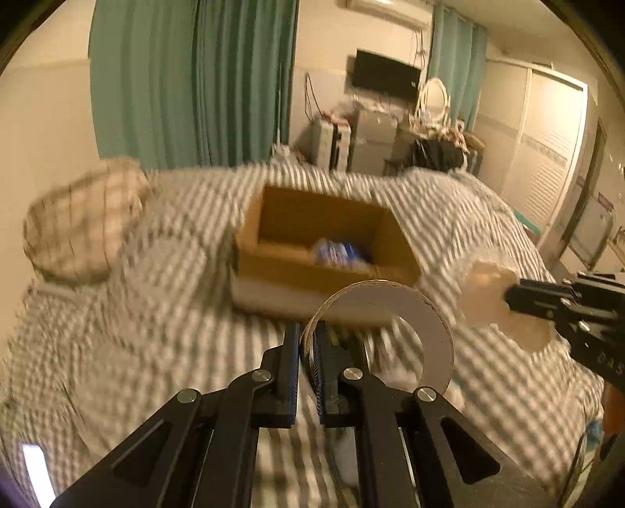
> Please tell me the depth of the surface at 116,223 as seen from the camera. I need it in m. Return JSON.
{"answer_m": 0.341}
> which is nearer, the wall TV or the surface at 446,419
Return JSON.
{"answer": "surface at 446,419"}
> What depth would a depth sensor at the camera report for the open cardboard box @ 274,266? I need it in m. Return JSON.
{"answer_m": 0.247}
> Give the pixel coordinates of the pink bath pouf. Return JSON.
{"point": null}
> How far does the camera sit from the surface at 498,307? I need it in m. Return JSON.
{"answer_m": 0.127}
